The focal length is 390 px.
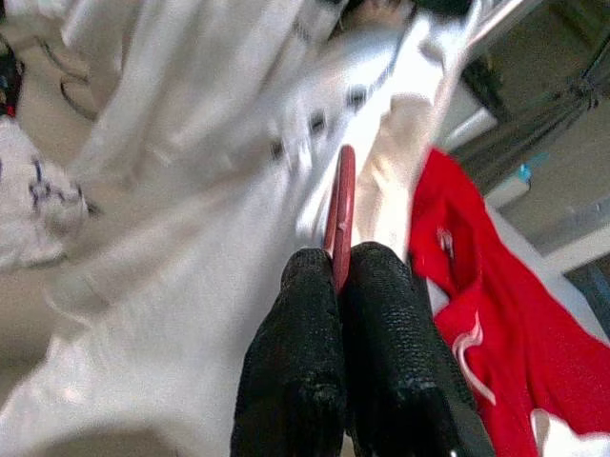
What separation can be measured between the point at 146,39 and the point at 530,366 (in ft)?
2.211

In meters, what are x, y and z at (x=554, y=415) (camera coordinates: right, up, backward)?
(0.268, -0.206, -0.412)

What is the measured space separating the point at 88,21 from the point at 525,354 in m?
0.675

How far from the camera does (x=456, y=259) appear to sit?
459mm

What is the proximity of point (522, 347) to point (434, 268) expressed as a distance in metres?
0.128

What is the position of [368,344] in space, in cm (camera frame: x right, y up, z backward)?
(1.0, -1.9, -6.2)

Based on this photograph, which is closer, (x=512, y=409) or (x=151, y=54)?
(x=512, y=409)

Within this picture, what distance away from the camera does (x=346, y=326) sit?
70mm

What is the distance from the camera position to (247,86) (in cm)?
70.8

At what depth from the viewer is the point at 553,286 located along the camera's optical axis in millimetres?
794

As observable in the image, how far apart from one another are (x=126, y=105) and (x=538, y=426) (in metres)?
0.685

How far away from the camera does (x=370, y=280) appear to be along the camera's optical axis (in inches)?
2.90

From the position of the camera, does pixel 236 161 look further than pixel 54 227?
No

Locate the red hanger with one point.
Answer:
[340, 204]

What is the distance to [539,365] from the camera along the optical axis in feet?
1.460

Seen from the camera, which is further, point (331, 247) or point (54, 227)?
point (54, 227)

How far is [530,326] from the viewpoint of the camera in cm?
47.0

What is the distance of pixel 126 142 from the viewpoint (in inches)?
27.20
